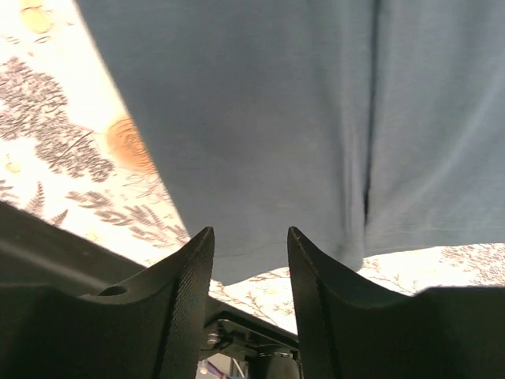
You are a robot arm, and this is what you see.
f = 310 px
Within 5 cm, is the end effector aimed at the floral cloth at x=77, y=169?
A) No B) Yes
A)
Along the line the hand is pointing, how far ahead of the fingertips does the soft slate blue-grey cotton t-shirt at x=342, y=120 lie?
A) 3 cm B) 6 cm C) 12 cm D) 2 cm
B)
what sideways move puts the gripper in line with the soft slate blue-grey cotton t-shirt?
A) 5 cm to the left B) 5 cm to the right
B)
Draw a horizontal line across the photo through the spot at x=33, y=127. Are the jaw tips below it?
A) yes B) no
A)
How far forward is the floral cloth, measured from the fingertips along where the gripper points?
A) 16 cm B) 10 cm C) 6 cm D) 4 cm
C)
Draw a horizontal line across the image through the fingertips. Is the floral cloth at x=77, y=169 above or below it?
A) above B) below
A)
